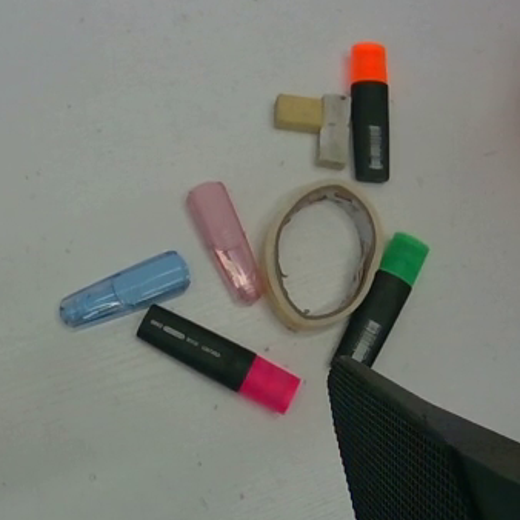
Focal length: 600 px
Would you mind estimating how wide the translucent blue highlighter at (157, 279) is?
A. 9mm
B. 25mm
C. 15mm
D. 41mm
B.
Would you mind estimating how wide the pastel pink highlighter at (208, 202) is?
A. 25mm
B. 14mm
A.
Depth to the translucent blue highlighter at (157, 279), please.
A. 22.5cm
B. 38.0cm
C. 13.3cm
B.
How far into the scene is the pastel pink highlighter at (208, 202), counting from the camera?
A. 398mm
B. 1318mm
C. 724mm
A.
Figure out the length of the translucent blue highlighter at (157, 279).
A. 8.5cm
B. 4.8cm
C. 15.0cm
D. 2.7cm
A.
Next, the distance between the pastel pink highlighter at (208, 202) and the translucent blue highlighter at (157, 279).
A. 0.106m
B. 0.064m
B.
